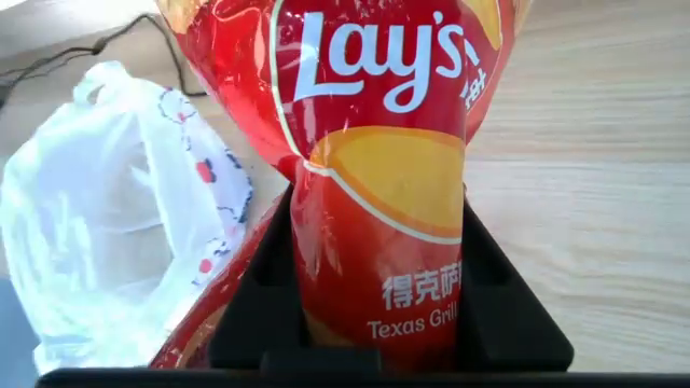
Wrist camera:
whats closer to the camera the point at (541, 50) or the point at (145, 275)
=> The point at (541, 50).
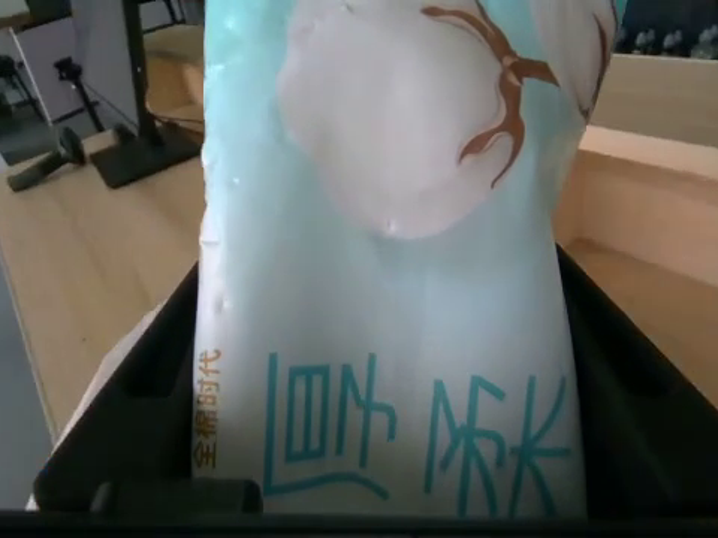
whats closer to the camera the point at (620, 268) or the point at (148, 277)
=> The point at (620, 268).
